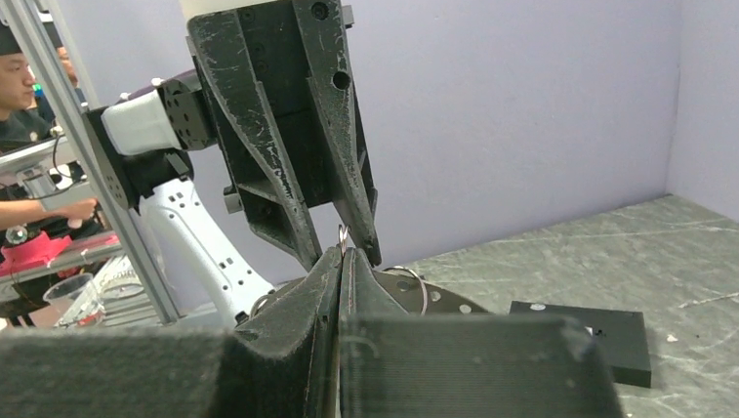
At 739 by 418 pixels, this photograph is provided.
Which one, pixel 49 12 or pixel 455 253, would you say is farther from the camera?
pixel 455 253

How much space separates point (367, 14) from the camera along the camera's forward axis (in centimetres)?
66.1

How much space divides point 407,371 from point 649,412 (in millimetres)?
539

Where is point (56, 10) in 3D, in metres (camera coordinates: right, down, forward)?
(-0.467, -0.296, 0.613)

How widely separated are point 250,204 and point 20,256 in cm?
134.2

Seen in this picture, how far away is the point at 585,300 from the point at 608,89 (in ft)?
1.30

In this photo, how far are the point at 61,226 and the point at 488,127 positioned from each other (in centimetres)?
132.0

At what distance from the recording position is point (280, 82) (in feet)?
0.64

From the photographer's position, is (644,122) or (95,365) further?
(644,122)

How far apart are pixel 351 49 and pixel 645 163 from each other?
613 mm

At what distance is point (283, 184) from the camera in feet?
0.56

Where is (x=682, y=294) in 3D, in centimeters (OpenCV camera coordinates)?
(42.8, 11.7, 58.1)

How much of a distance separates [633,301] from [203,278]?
0.57 m

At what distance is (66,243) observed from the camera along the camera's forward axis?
1261mm

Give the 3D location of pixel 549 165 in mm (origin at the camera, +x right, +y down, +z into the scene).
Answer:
(339, -82, 803)

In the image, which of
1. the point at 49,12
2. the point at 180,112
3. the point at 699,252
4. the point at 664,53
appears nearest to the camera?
the point at 180,112

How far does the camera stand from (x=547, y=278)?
2.216 ft

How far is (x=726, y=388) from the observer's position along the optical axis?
448 millimetres

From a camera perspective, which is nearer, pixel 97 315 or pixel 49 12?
pixel 49 12

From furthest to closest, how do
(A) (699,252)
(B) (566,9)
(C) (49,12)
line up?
(B) (566,9) > (A) (699,252) > (C) (49,12)

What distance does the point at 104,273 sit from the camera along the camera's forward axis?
1.05 metres

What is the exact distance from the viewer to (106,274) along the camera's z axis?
3.432 ft

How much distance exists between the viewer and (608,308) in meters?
0.59
